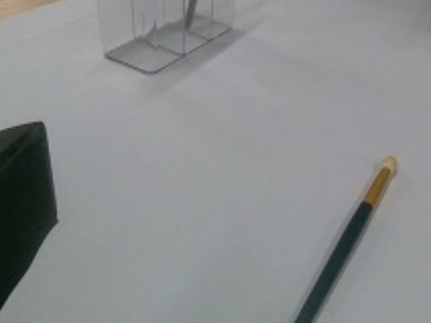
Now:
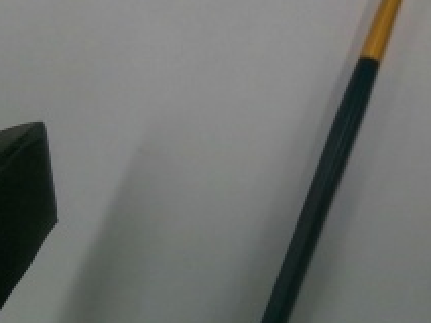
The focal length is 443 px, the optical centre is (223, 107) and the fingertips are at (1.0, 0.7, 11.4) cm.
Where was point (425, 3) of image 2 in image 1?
[406, 184]
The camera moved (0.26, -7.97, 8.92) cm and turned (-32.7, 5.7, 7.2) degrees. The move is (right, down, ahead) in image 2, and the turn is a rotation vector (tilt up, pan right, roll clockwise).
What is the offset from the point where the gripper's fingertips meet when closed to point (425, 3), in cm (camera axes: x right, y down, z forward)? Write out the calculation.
Same point in image 1: (406, 184)
Lens distortion: small
With the camera's turn undone = (406, 184) rotated by (32.7, -5.7, -7.2) degrees = (360, -100)
Parallax in y = -100 - 3 = -103 px
Pixels from centre = -100 - 107 = -207 px
Depth = (focal length · move down - pixels from centre · move ahead) / parallax = (443 · (-7.97) - (-207) · 8.92) / (-103) = (-3530.71 - (-1846.44)) / (-103) = -1684.27 / (-103) = 16.4 cm
Right of the camera = (x - centre x) · depth / focal length = (425 - 223) · 16.4 / 443 = 7.5 cm
Down from the camera = (y - centre y) · depth / focal length = (3 - 107) · 16.4 / 443 = -3.9 cm
From the fingertips = (right, down, depth) - fingertips = (7.5, -3.9, 16.4) - (1.0, 0.7, 11.4) = (6.5, -4.6, 5.0) cm
If I closed now, would that point be between the fingertips? no
